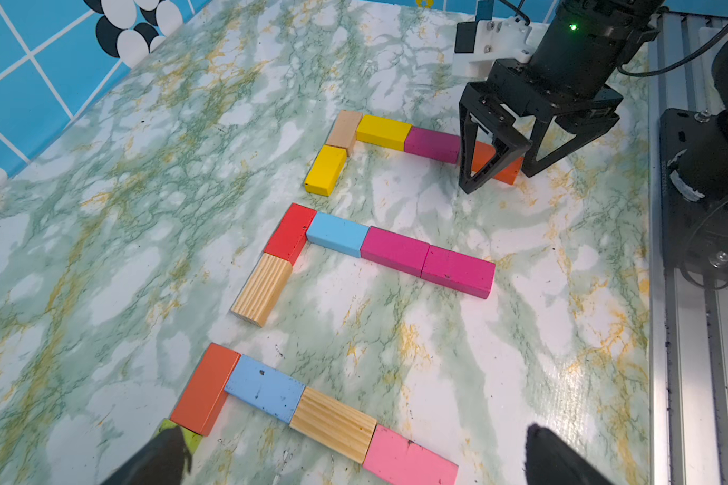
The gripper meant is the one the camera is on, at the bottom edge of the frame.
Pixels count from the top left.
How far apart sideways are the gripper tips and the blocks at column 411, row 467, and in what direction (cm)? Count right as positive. 4.5
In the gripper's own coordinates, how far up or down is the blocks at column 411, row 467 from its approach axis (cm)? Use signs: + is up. -14.9
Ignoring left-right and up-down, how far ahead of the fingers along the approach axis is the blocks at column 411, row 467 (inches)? 3.6
